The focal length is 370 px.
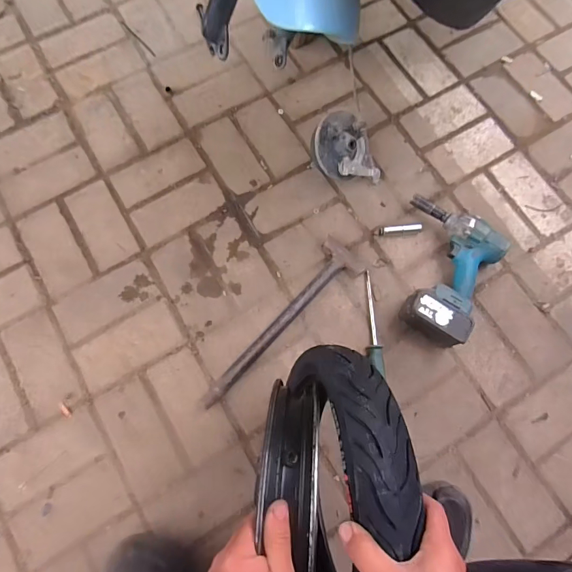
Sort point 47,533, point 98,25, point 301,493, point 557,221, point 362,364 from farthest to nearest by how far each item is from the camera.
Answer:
point 98,25 → point 557,221 → point 47,533 → point 362,364 → point 301,493

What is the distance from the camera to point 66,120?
794 mm

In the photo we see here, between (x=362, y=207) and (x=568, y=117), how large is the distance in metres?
0.506

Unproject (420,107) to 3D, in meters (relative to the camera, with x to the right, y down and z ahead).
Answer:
(0.294, -0.390, 0.814)

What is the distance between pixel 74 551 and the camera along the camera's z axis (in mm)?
592

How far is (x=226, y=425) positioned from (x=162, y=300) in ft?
0.841

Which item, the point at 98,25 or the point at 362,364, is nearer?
the point at 362,364

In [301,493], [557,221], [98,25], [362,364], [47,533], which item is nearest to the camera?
[301,493]

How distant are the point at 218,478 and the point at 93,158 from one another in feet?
2.201

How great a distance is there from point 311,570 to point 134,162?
754 mm

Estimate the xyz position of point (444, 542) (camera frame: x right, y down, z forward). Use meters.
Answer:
(0.132, 0.213, 0.310)

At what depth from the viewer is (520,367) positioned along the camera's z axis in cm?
68.9

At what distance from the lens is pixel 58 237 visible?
0.733 m

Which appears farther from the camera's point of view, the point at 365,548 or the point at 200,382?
the point at 200,382

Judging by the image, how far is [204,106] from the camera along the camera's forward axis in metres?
0.805

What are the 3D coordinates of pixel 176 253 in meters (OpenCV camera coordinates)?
(-0.213, -0.063, 0.726)

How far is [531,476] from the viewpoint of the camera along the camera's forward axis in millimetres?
640

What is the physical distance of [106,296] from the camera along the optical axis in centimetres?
70.0

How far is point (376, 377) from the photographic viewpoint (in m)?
0.408

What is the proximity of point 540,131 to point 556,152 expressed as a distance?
5.5cm

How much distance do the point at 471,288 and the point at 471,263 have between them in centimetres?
4.6

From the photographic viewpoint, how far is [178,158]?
0.776 m

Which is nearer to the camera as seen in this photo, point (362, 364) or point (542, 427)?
point (362, 364)
